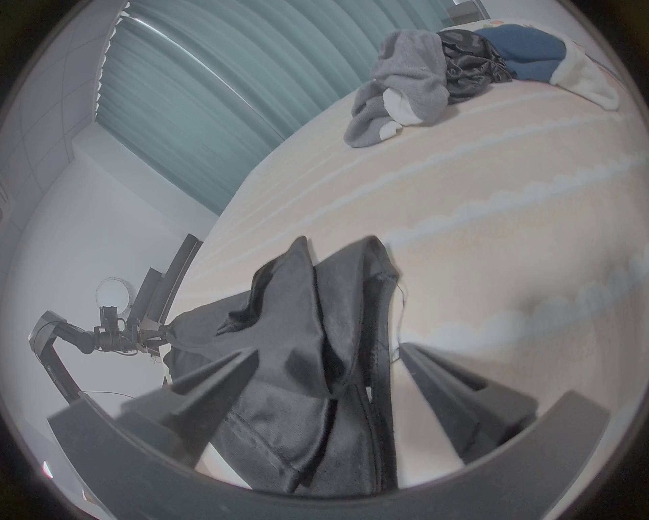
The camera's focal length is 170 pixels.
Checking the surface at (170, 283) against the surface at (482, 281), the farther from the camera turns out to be the surface at (170, 283).
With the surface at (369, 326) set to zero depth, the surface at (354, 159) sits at 135mm.
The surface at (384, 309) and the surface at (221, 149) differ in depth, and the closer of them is the surface at (384, 309).
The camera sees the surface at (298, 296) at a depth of 150mm.
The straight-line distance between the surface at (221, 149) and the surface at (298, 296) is 2019mm.
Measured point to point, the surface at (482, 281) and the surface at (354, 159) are 232mm apart.
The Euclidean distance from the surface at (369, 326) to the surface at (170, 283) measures 2562mm.
